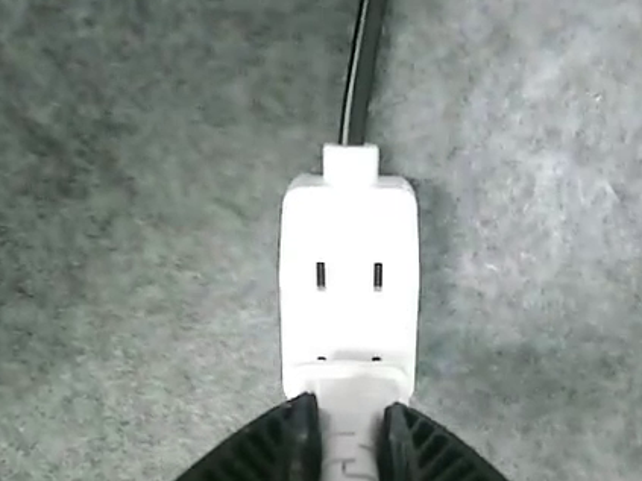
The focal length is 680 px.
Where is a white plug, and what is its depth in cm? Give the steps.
Location: (349, 220)
Endpoints: (281, 324), (416, 324)
Span in the image = 416 - 281 = 135 px
Actual span ≈ 2.8 cm
Distance = focal length × actual span / span in the image = 680 × 2.8 / 135 = 14.1 cm
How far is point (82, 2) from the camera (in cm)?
13.9
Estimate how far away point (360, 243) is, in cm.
13.7
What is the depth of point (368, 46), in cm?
13.9
